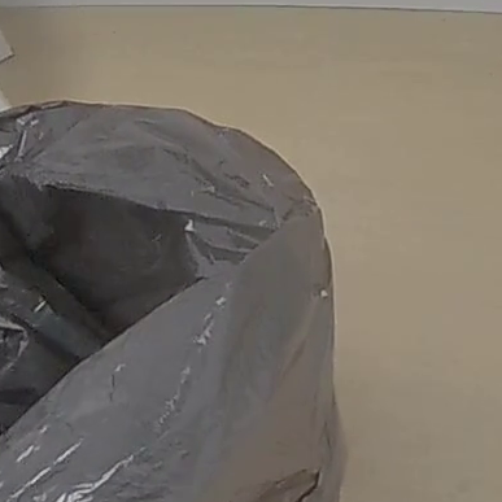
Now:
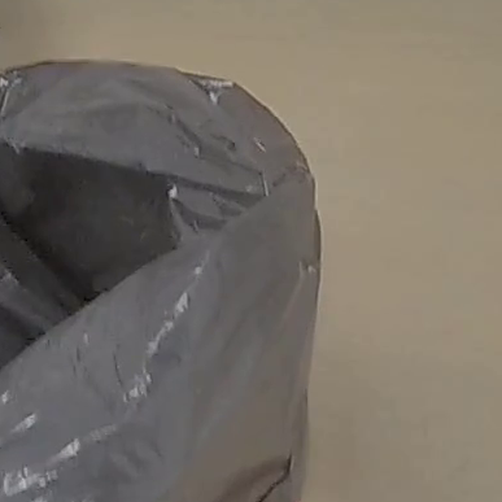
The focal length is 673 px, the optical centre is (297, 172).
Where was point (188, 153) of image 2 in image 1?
[203, 191]
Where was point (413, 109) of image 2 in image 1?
[417, 138]
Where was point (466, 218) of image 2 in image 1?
[468, 246]
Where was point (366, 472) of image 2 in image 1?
[370, 491]
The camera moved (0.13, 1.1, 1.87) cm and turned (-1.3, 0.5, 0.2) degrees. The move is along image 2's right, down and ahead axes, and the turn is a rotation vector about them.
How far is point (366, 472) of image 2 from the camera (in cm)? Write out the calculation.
Same point in image 1: (370, 491)
Lens distortion: too large to triangulate
Depth ≈ 40.7 cm
